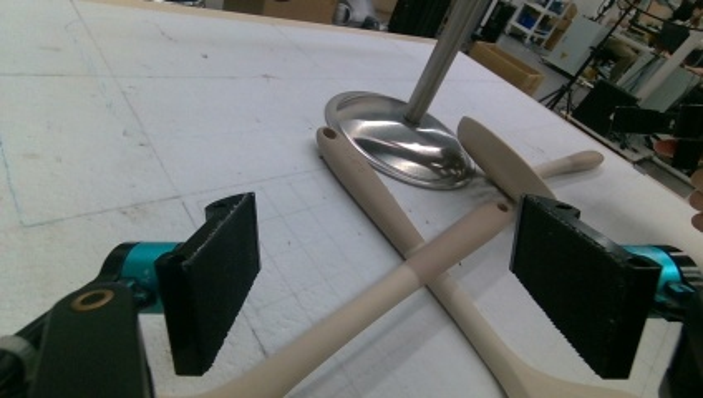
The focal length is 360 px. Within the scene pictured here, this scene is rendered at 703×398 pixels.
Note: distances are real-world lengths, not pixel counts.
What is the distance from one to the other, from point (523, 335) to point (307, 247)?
0.131 meters

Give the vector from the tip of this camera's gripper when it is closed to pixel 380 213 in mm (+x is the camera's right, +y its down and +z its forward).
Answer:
(8, 3, 110)

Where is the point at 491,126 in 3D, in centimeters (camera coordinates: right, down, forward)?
(17.5, -8.8, 44.3)

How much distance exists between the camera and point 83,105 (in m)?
0.217

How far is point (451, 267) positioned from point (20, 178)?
0.230 metres

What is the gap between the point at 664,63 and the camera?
9.321 feet

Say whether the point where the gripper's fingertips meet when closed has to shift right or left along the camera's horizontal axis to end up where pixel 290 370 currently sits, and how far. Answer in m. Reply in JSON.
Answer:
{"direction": "left", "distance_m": 0.034}

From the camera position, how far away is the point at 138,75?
0.856ft

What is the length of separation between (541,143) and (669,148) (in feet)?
0.629

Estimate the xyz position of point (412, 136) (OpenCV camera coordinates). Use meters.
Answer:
(0.054, -0.053, 0.311)

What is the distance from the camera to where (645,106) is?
2756 millimetres

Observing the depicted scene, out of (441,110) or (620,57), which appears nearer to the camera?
(441,110)

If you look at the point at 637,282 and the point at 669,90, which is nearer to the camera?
the point at 637,282

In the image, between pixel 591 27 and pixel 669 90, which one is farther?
pixel 591 27

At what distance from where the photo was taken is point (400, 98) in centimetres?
40.5

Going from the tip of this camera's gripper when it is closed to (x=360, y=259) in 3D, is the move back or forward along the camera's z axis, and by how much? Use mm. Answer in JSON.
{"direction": "forward", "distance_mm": 90}

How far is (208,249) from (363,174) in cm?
17.2

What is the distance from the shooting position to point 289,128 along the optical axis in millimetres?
277

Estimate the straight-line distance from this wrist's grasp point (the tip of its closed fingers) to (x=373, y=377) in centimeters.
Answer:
8.2

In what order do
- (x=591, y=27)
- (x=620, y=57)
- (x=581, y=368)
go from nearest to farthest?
(x=581, y=368) → (x=620, y=57) → (x=591, y=27)

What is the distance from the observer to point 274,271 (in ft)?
0.580

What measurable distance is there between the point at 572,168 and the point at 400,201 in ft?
0.860

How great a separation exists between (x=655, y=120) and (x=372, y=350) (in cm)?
34.0

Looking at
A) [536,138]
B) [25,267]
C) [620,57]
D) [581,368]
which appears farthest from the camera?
[620,57]

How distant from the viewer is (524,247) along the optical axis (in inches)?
3.72

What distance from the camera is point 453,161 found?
31.6 centimetres

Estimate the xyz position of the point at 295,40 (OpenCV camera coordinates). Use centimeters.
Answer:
(-6.5, -18.7, 42.6)
